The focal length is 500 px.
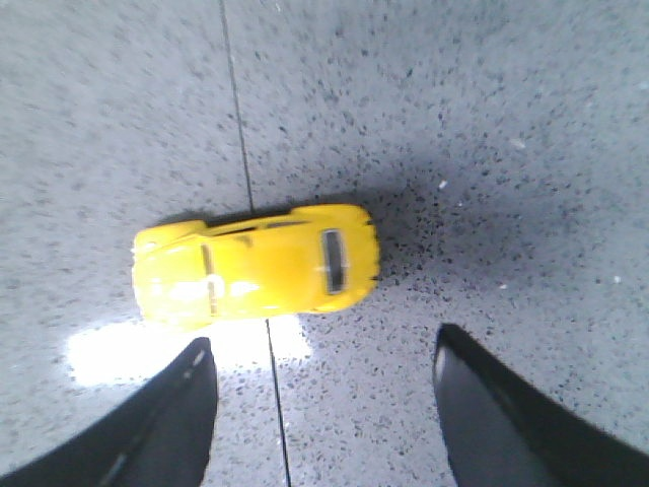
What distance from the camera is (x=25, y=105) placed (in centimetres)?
22.5

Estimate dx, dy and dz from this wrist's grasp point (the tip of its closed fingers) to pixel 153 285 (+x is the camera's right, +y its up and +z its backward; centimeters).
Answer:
(-7.0, 1.0, -8.3)

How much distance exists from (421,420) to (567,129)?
5.94 inches

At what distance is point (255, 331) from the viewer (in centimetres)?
23.3

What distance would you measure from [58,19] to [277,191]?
12.2cm

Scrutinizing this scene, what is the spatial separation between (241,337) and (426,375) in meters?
0.088

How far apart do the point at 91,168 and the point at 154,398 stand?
0.170 m

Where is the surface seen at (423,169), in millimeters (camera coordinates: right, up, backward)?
(47, 28, -230)

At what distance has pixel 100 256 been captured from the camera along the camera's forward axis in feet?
0.752

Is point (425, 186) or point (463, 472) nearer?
point (463, 472)

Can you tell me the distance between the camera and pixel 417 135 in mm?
229

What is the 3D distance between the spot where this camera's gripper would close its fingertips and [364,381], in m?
0.126

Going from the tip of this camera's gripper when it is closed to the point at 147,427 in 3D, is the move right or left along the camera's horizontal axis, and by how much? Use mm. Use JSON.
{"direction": "left", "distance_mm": 29}

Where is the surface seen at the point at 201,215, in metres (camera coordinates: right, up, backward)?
(-0.055, 0.007, -0.229)

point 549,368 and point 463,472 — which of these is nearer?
point 463,472

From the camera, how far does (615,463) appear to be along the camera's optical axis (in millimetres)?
63

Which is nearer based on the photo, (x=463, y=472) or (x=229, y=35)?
(x=463, y=472)

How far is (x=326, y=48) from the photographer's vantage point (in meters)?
0.226

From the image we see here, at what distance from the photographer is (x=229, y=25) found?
224 millimetres

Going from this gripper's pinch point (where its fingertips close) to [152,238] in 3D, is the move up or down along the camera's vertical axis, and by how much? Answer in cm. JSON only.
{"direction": "up", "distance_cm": 2.9}

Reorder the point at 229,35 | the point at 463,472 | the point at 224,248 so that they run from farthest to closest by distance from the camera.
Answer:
the point at 229,35 → the point at 224,248 → the point at 463,472

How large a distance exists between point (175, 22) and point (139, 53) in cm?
2.1

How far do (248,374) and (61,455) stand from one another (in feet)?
0.552

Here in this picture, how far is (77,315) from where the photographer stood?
231 mm

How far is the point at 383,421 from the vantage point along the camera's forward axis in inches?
9.31

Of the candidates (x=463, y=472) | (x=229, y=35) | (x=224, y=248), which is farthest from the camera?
(x=229, y=35)

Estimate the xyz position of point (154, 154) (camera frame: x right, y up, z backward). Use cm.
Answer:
(-7.6, 3.5, -22.7)
